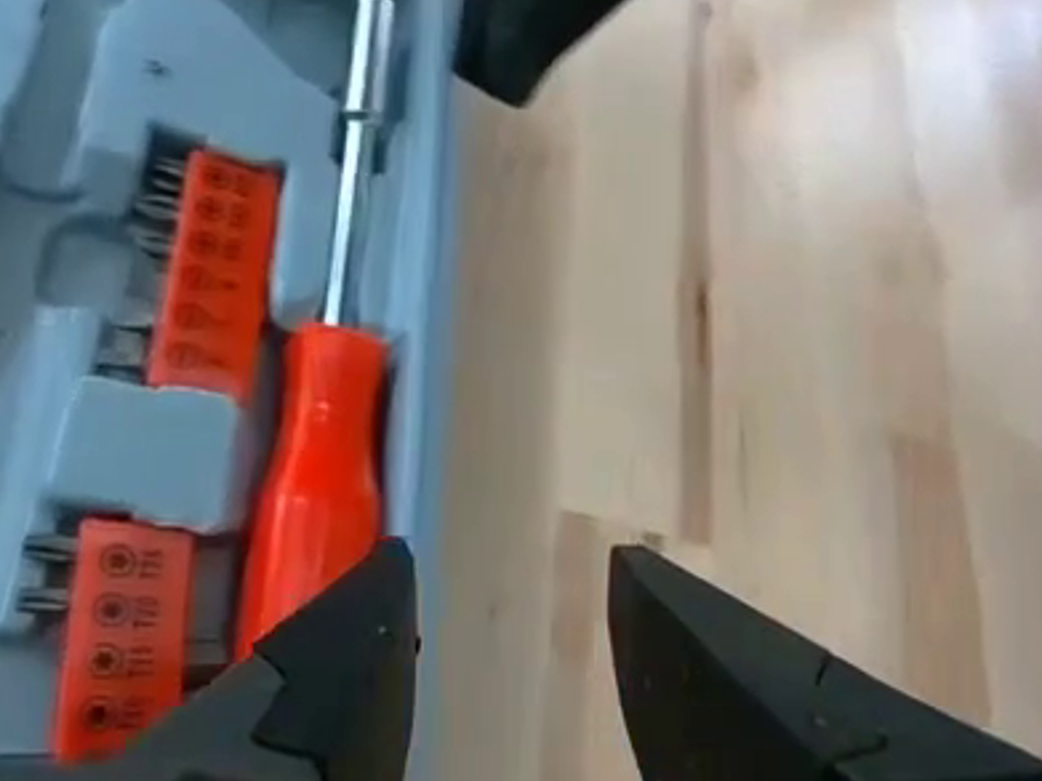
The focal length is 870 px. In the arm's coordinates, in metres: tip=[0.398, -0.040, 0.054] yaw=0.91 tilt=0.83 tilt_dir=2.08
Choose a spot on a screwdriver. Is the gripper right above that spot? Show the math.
Screwdriver: pixel (321, 499)
Spot straight below the gripper: (360, 645)
Offset right in the image ≈ -0.015 m
Offset up in the image ≈ 0.020 m
Image right, in the arm's axes = (cos(yaw), sin(yaw)) = (cos(0.91), sin(0.91)) = (0.614, 0.790)
Image up, in the arm's axes = (-sin(yaw), cos(yaw)) = (-0.790, 0.614)
Move = offset right × image right + offset up × image up = -0.015 × (0.614, 0.790) + 0.020 × (-0.790, 0.614) = (-0.025, 0.000) m
Goal = tip + move = (0.398, -0.040) + (-0.025, 0.000) = (0.373, -0.040) m
Length of the move = √((-0.025)² + 0.000²) = 0.025 m
Lined up (within 0.02 m)? 0.025 ≥ 0.02, so no
